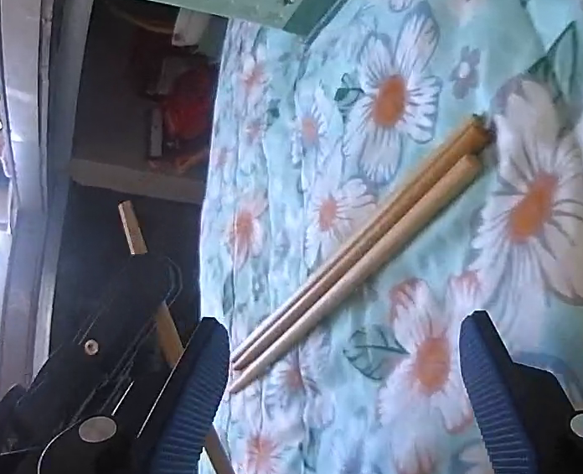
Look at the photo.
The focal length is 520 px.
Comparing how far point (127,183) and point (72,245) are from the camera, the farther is point (72,245).
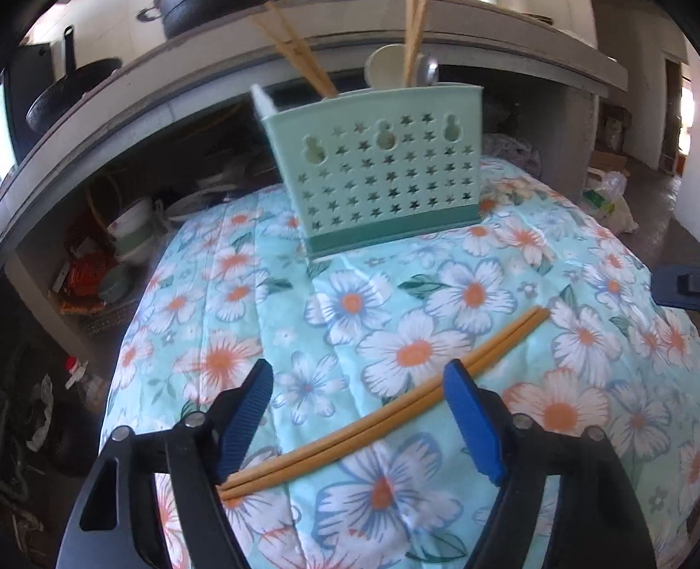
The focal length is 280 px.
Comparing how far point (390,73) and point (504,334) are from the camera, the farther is point (390,73).
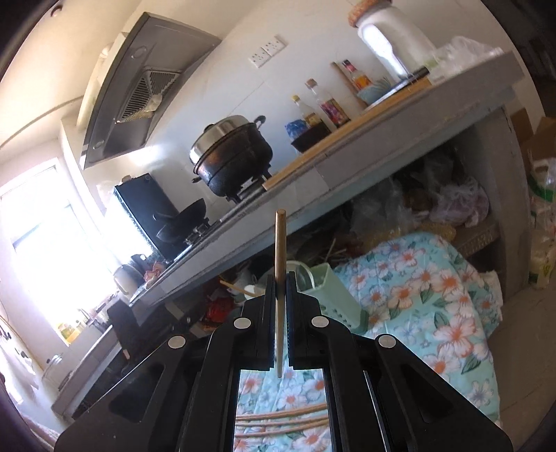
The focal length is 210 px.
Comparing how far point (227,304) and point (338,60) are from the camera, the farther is point (227,304).
